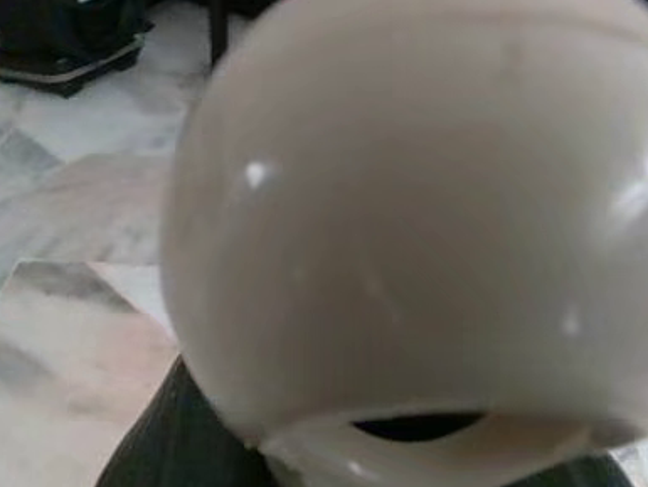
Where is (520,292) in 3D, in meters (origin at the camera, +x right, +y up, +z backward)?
(0.014, -0.003, -0.049)

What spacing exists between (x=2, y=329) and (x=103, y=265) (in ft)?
0.595

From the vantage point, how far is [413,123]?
0.159ft

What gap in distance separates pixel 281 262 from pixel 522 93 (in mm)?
21

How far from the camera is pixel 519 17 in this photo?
0.052 m

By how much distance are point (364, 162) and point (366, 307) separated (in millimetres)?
10

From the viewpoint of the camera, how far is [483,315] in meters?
0.049

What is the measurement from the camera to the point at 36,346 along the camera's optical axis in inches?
36.91

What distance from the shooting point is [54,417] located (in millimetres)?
858

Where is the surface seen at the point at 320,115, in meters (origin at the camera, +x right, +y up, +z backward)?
(0.000, 0.009, -0.051)

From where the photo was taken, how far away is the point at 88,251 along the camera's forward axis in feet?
3.567

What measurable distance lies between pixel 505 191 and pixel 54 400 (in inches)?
36.65

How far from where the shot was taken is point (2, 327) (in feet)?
3.144

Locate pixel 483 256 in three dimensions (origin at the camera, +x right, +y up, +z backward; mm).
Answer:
(11, -1, -48)

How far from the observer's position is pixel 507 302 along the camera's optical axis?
0.160ft

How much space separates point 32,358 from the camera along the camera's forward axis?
0.922 metres

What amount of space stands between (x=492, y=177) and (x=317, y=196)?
12mm
